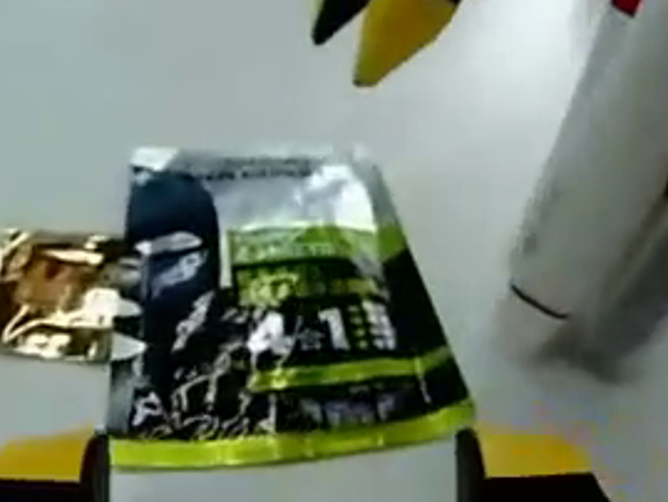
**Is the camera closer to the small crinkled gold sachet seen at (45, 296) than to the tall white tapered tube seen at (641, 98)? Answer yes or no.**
No.

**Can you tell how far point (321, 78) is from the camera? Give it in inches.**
Roughly 12.8 inches.

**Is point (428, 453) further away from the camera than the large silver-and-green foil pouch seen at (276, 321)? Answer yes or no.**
No.

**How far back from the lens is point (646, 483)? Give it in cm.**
Roughly 15.6 centimeters.

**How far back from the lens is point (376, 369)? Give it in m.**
Roughly 0.179 meters.

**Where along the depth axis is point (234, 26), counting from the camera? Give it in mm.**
Roughly 373 millimeters.

